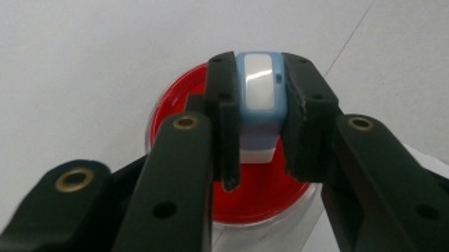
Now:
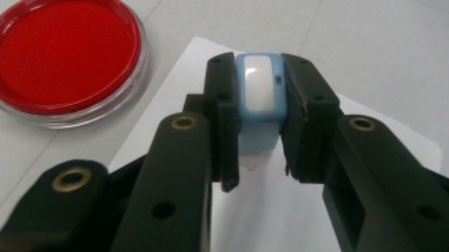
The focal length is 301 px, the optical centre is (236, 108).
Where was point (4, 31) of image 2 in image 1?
[172, 104]
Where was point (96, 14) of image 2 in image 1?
hidden
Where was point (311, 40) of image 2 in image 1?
out of view
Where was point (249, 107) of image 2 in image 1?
moved
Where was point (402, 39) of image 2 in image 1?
out of view
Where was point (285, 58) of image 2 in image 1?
on the gripper
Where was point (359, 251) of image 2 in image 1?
on the gripper
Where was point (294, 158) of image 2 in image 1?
on the gripper
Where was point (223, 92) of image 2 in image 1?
on the gripper
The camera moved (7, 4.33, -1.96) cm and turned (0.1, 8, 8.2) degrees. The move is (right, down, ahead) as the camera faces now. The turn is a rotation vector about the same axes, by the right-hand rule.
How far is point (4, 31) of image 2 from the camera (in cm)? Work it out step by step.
Match in image 1: (172, 104)
Lens distortion: small
Without the rotation = (172, 104) rotated by (-0.1, -8, -8.2) degrees = (127, 117)
Parallax in x = 127 − 4 = 123 px
Pixels from centre = 127 − 236 = -109 px
Depth = (focal length × move right − pixels from centre × move ahead) ÷ parallax = (301 × 7 − (-109) × (-1.96)) ÷ 123 = (2107 − 213.64) ÷ 123 = 1893.36 ÷ 123 = 15.4 cm
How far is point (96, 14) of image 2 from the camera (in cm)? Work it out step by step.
Match in image 1: hidden, so can't triangulate
Depth by eye ≈ 16.2 cm
